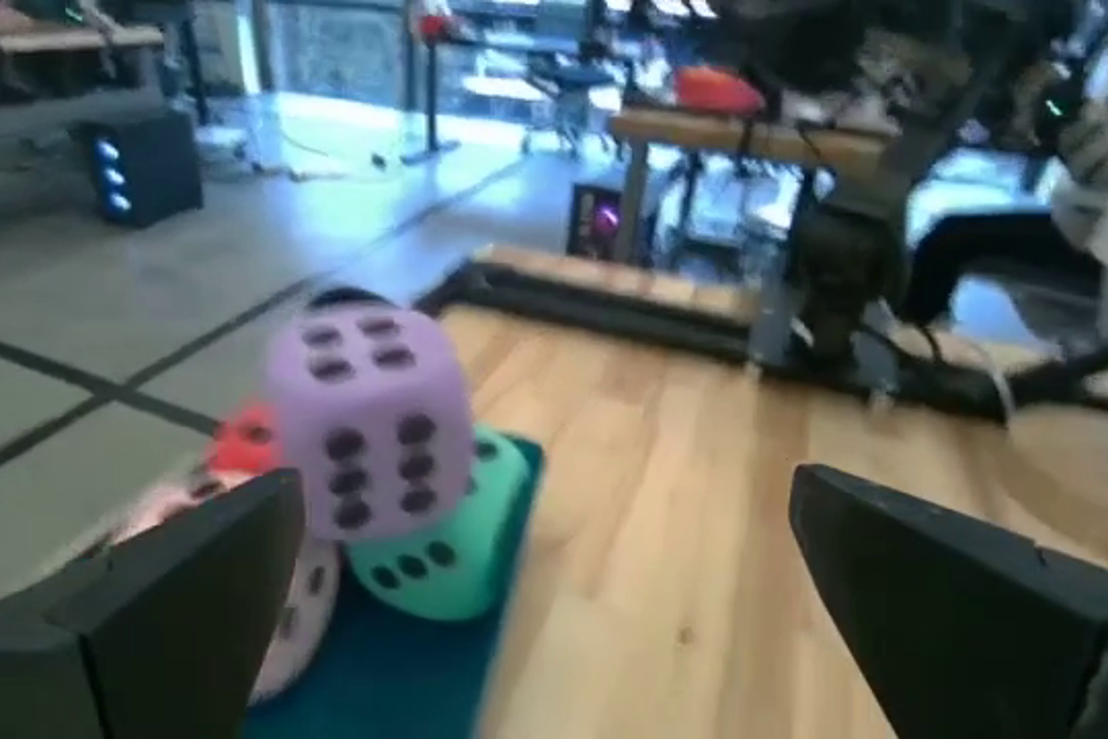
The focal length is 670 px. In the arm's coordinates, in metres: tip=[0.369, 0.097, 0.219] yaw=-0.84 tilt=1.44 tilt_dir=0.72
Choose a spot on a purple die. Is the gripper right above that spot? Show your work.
Purple die: pixel (366, 419)
Where the gripper would land: below the picture
Error right in the picture ≈ -0.058 m
Error up in the picture ≈ 0.134 m
Picture right, in the arm's axes = (cos(yaw), sin(yaw)) = (cos(-0.84), sin(-0.84)) = (0.667, -0.745)
Picture up, in the arm's axes = (-sin(yaw), cos(yaw)) = (0.745, 0.667)
Move = error right · picture right + error up · picture up = -0.058 · (0.667, -0.745) + 0.134 · (0.745, 0.667) = (0.061, 0.133) m
Target = tip + move = (0.369, 0.097) + (0.061, 0.133) = (0.430, 0.230) m
Distance to move = √(0.061² + 0.133²) = 0.146 m
Lined up (within 0.02 m)? 0.146 ≥ 0.02, so no
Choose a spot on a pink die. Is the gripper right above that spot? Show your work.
Pink die: pixel (304, 618)
Where the gripper would land: below the picture
Error right in the picture ≈ -0.094 m
Error up in the picture ≈ 0.138 m
Picture right, in the arm's axes = (cos(yaw), sin(yaw)) = (cos(-0.84), sin(-0.84)) = (0.667, -0.745)
Picture up, in the arm's axes = (-sin(yaw), cos(yaw)) = (0.745, 0.667)
Move = error right · picture right + error up · picture up = -0.094 · (0.667, -0.745) + 0.138 · (0.745, 0.667) = (0.040, 0.162) m
Target = tip + move = (0.369, 0.097) + (0.040, 0.162) = (0.409, 0.259) m
Distance to move = √(0.040² + 0.162²) = 0.167 m
Lined up (within 0.02 m)? 0.167 ≥ 0.02, so no
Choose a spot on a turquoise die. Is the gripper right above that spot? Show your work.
Turquoise die: pixel (442, 553)
Where the gripper would land: below the picture
Error right in the picture ≈ -0.030 m
Error up in the picture ≈ 0.158 m
Picture right, in the arm's axes = (cos(yaw), sin(yaw)) = (cos(-0.84), sin(-0.84)) = (0.667, -0.745)
Picture up, in the arm's axes = (-sin(yaw), cos(yaw)) = (0.745, 0.667)
Move = error right · picture right + error up · picture up = -0.030 · (0.667, -0.745) + 0.158 · (0.745, 0.667) = (0.098, 0.128) m
Target = tip + move = (0.369, 0.097) + (0.098, 0.128) = (0.467, 0.225) m
Distance to move = √(0.098² + 0.128²) = 0.161 m
Lined up (within 0.02 m)? 0.161 ≥ 0.02, so no
